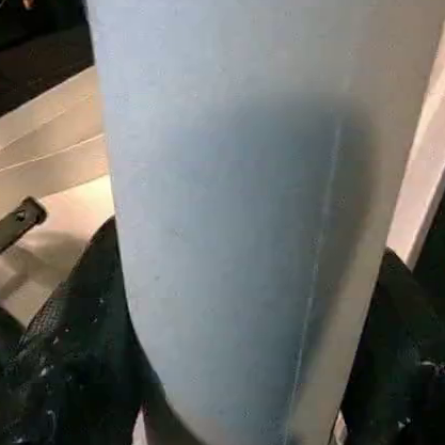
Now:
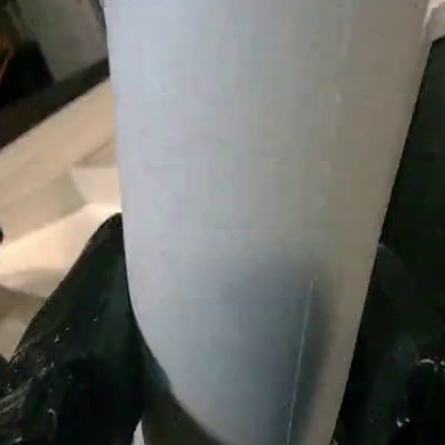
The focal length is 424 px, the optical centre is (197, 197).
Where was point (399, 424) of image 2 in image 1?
on the gripper
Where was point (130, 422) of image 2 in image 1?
on the gripper
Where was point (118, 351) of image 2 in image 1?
on the gripper
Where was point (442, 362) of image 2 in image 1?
on the gripper
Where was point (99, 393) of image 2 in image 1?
on the gripper
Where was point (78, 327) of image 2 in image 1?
on the gripper
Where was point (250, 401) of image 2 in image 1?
out of view
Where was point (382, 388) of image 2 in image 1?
on the gripper
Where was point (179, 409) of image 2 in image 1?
on the gripper
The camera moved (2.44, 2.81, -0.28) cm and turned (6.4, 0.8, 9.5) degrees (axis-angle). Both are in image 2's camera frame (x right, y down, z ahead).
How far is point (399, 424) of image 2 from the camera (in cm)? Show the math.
Match in image 1: it moves with the camera, so can't triangulate
Estimated depth ≈ 6.4 cm
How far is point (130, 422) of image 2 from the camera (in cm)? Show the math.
Match in image 1: it moves with the camera, so can't triangulate
Estimated depth ≈ 7.5 cm
